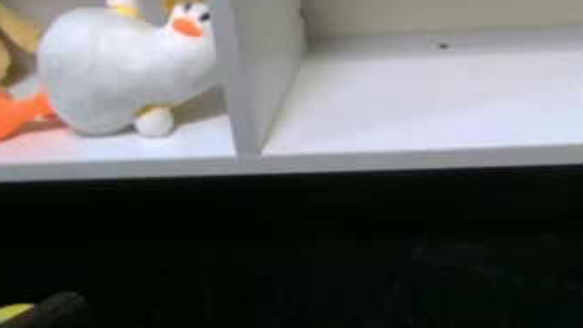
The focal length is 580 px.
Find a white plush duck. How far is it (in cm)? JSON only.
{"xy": [127, 67], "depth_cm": 33.0}
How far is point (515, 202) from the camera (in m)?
0.40
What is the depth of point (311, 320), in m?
0.33
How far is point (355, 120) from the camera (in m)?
0.35
